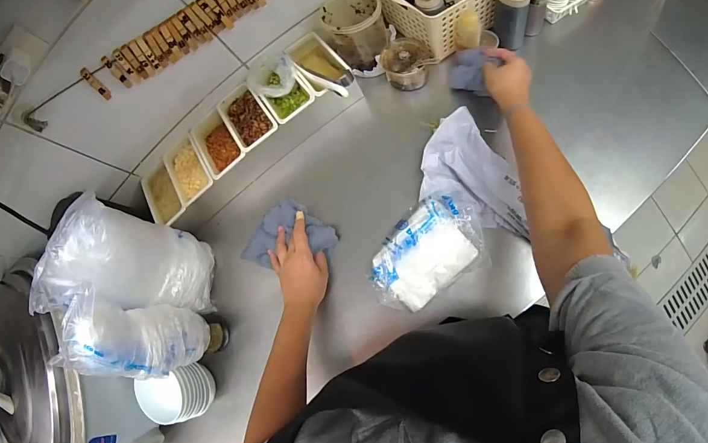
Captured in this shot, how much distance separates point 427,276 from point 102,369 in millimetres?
472

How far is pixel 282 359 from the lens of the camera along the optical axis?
0.457 meters

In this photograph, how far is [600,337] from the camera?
20.3 cm

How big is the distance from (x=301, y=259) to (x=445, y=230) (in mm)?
217

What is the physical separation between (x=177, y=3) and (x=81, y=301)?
1.379 ft

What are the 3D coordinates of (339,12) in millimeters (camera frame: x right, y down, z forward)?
(-26, -369, 578)

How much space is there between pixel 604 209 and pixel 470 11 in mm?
385

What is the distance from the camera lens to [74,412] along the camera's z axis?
0.378 metres

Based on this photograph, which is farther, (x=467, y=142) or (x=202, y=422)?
(x=202, y=422)

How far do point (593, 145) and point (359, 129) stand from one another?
1.382ft

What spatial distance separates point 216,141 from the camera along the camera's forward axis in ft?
2.133

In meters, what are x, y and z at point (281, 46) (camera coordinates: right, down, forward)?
(-0.129, -0.314, 0.602)

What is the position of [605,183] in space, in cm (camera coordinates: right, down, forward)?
(41.2, -7.1, 50.6)

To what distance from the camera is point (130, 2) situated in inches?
14.32

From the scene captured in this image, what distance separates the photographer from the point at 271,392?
426mm

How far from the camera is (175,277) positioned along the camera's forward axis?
21.10 inches

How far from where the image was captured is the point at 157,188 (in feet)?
2.149

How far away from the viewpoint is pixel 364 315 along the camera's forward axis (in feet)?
1.850

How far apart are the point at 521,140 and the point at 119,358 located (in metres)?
0.572
